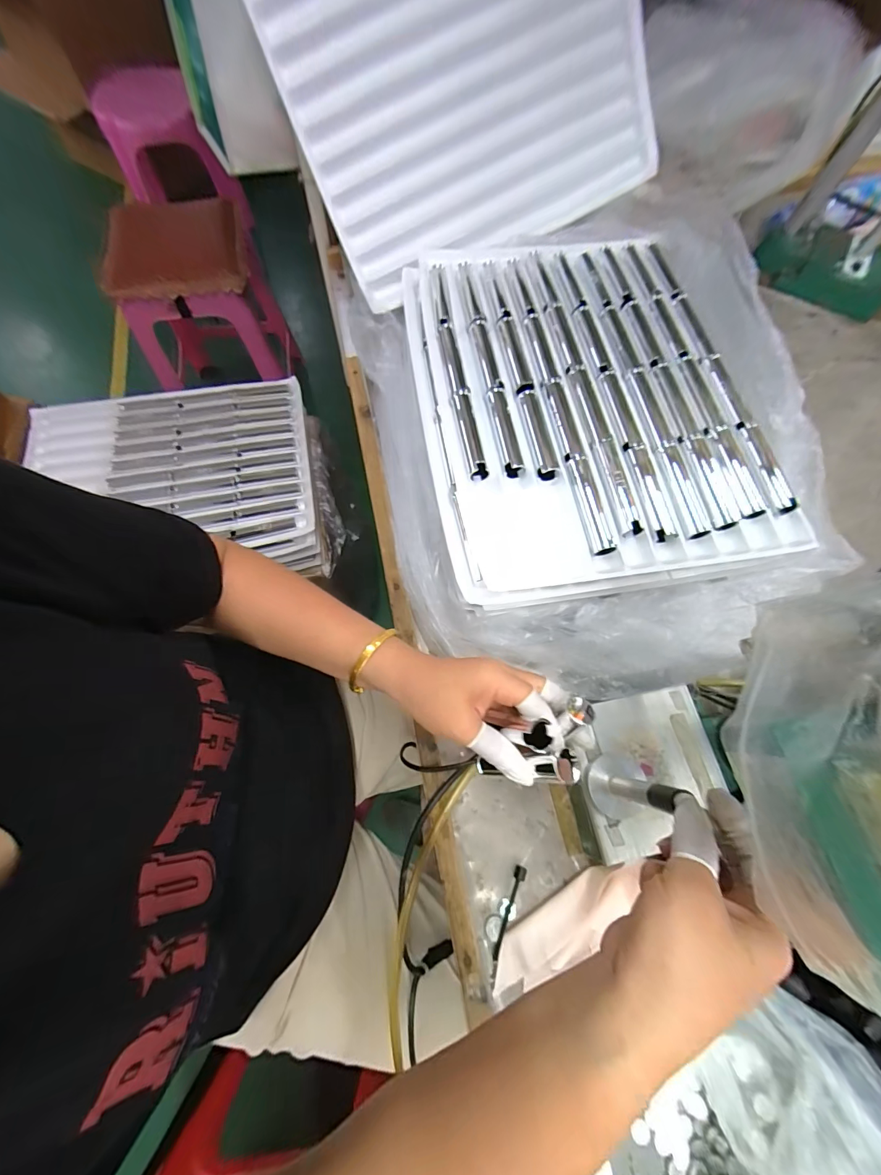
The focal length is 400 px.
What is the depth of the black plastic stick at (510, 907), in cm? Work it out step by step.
Edges: (521, 864), (494, 963)
True span ≈ 8.8 cm
Apparent span = √((521 - 494)² + (963 - 864)²) = 103 px
Depth = focal length × true span / apparent span = 400 × 8.8 / 103 = 34.2 cm
